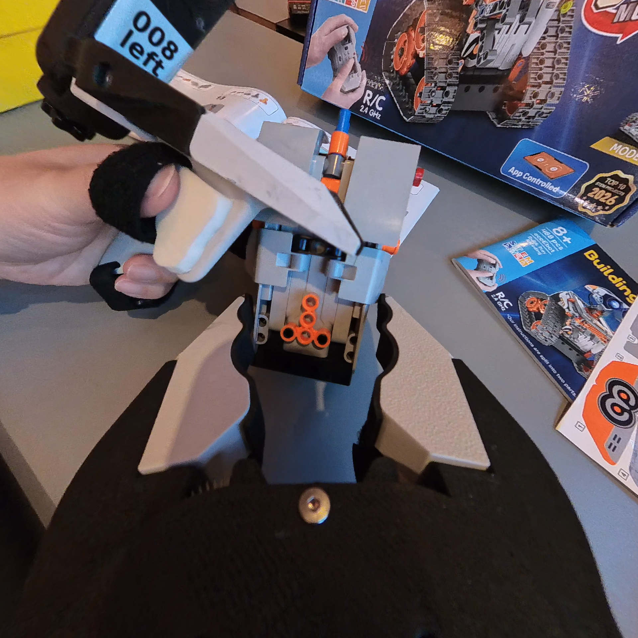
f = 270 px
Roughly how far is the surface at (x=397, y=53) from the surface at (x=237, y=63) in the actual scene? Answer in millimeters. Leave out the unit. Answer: 237
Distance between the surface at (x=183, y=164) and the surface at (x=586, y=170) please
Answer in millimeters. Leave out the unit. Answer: 278
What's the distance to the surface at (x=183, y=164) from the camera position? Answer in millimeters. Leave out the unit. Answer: 100
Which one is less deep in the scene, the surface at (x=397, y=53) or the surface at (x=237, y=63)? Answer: surface at (x=397, y=53)
